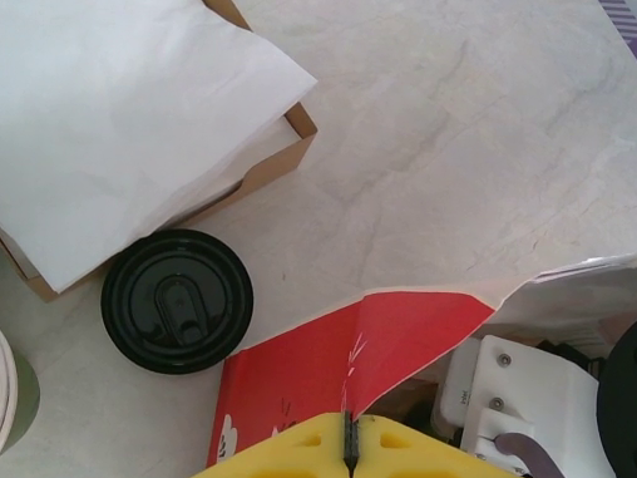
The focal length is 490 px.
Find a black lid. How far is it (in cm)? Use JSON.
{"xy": [176, 302], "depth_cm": 31.8}
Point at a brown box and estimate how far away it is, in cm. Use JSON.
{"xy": [285, 161], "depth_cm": 36.4}
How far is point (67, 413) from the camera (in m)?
0.298
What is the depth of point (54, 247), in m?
0.266
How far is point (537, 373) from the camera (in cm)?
20.8
